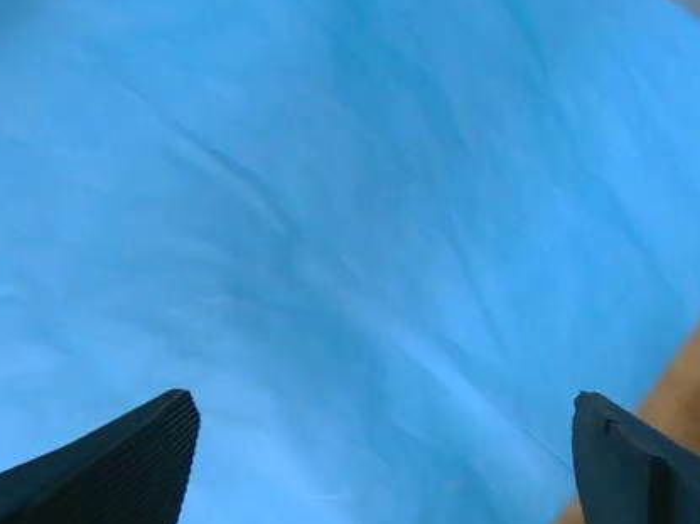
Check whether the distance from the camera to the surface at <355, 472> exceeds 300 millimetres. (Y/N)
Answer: Y
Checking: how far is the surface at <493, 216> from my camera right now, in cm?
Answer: 43.5 centimetres
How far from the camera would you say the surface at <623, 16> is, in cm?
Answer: 47.1 centimetres
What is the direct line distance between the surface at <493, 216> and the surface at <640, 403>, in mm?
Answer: 143 millimetres
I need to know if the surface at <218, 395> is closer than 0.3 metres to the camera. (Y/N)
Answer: N
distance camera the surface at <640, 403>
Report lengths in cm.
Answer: 41.6 centimetres
